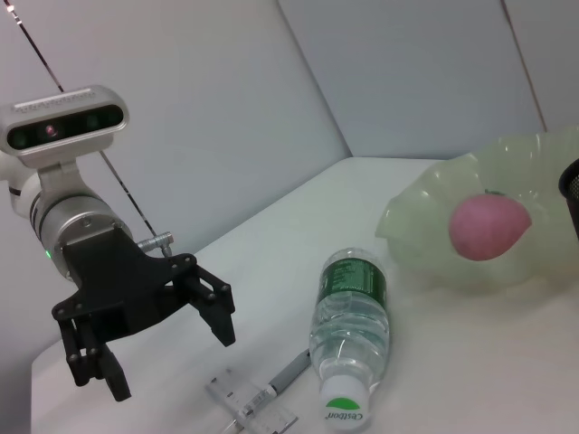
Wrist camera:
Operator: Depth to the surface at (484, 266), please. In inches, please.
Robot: Approx. 16.3 inches.
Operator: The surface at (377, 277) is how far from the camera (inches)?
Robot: Approx. 18.0 inches.
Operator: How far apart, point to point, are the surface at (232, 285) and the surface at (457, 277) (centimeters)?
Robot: Approx. 32.6 centimeters.
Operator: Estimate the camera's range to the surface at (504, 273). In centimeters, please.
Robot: Approx. 42.2 centimeters.
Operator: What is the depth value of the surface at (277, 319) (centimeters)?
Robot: Approx. 55.8 centimeters.
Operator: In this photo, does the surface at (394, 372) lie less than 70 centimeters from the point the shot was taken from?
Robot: Yes.
